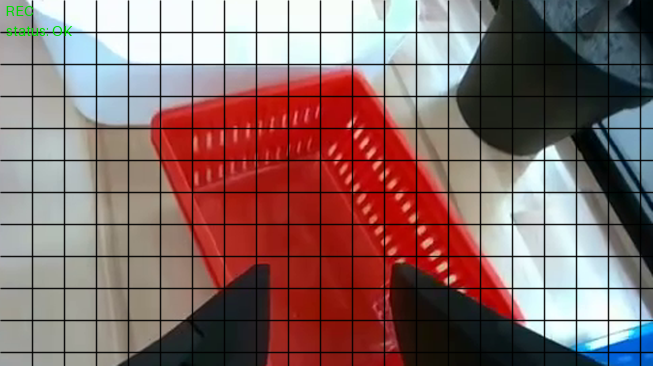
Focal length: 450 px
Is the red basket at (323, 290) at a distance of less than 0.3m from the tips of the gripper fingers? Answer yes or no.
yes
